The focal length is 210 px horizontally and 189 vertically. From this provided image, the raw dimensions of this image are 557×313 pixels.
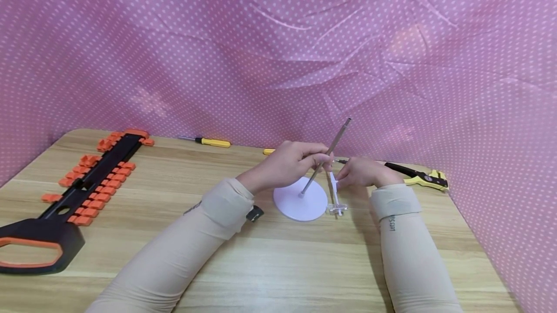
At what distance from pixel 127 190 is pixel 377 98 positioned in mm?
574

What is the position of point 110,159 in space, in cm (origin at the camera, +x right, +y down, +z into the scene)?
(-38.2, 0.7, 46.5)

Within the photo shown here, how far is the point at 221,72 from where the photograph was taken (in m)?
0.418

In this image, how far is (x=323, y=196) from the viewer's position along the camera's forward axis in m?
0.494

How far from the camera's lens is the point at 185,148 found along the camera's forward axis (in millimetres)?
542

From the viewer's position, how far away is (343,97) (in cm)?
44.8

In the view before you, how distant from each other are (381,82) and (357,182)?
0.232m

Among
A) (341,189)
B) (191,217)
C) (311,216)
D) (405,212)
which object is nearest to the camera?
(191,217)

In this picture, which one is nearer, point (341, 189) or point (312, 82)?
point (312, 82)

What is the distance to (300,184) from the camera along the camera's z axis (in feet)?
1.657

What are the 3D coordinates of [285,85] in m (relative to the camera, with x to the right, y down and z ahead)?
(0.007, -0.157, 0.417)

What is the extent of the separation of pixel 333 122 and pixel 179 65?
0.345 metres

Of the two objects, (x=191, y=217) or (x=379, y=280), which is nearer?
(x=191, y=217)

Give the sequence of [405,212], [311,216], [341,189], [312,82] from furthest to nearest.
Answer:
[341,189], [311,216], [312,82], [405,212]

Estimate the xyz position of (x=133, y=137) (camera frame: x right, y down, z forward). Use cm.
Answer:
(-37.1, -5.2, 52.1)

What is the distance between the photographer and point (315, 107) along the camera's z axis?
463mm

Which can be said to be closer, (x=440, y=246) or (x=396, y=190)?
(x=396, y=190)

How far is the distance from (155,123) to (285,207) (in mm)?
394

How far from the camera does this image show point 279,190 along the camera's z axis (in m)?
0.486

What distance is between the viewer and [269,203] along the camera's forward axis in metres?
0.462

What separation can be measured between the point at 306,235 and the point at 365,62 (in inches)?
15.38

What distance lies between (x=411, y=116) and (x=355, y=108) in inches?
6.07

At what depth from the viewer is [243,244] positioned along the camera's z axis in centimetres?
39.6
